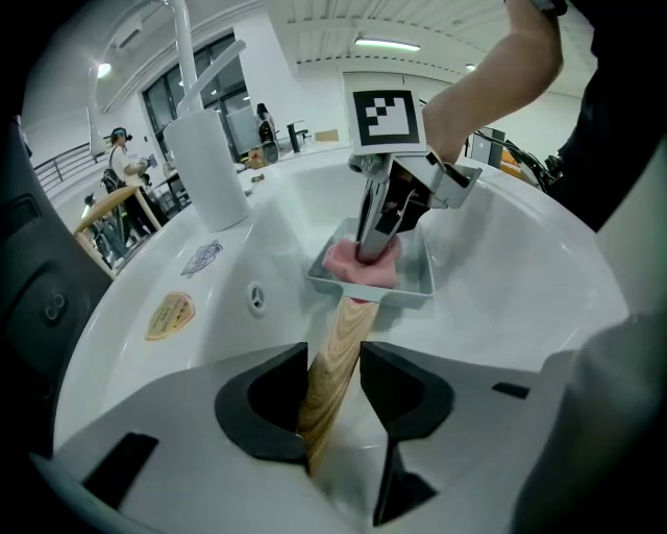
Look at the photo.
Q1. Along the viewing direction, how far away is the spot at pixel column 375, row 352?
A1. 8 cm.

Q2. Along the viewing direction, how far away is the spot at pixel column 243, row 263?
A2. 11 cm.

Q3. Along the viewing direction, how far away is the spot at pixel column 460, row 220?
A3. 23 cm.

Q4. Along the viewing direction, how far away is the spot at pixel column 335, row 334?
A4. 11 cm.

